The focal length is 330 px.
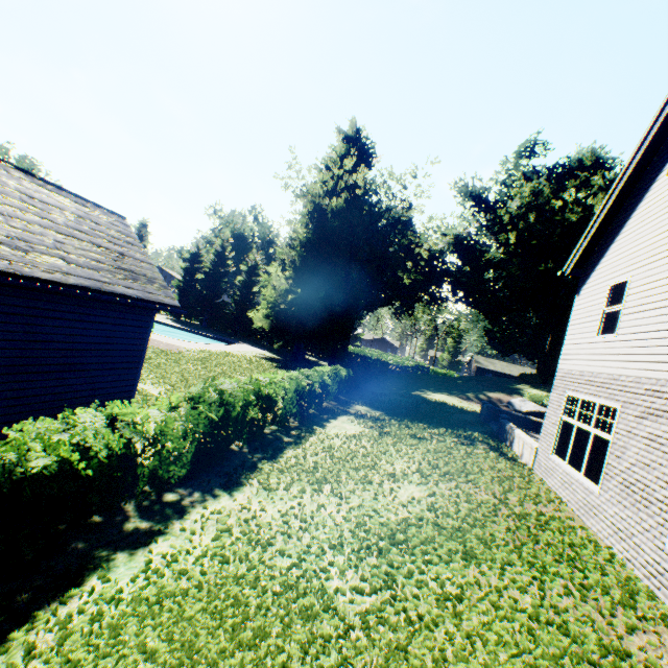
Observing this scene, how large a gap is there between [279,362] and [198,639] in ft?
87.3

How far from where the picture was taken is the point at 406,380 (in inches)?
1735

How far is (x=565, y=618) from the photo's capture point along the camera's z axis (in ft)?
14.1

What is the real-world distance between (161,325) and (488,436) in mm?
38002

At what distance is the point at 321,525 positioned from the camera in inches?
237

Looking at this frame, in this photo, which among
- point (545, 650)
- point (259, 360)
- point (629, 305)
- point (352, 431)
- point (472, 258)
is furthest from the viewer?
point (472, 258)

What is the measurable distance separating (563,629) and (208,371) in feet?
58.0

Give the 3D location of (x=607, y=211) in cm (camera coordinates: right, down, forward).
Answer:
(796, -356, 970)

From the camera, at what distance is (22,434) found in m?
4.49

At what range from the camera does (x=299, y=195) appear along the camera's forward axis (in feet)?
94.3

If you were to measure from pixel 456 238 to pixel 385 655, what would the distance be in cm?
4877

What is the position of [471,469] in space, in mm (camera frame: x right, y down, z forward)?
(3894, 3835, 9477)

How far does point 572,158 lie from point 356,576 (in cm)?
4739

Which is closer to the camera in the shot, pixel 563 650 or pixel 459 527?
pixel 563 650

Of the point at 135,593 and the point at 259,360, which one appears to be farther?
the point at 259,360

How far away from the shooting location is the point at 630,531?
6230 mm

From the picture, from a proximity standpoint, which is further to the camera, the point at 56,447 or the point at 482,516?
the point at 482,516

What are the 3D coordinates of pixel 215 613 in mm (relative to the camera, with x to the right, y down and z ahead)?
(-1352, 3187, 3812)

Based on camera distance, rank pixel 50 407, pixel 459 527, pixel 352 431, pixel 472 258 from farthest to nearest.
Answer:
pixel 472 258, pixel 352 431, pixel 50 407, pixel 459 527

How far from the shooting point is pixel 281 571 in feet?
15.0

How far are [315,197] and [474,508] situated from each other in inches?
1061

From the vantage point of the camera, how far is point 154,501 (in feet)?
19.5

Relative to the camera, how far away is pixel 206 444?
744 cm
